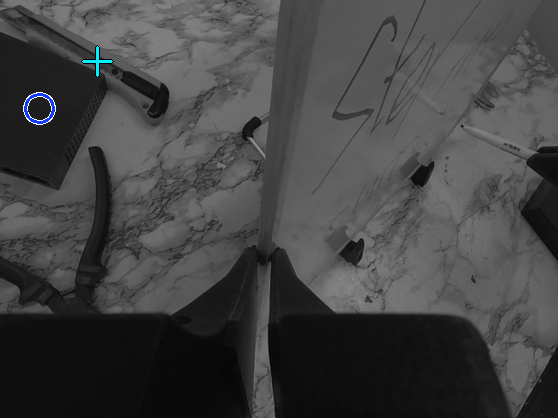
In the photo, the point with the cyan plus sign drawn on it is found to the left of the gripper.
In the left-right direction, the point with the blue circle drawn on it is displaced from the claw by 176 millimetres to the left.
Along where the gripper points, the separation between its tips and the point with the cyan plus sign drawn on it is 206 millimetres.
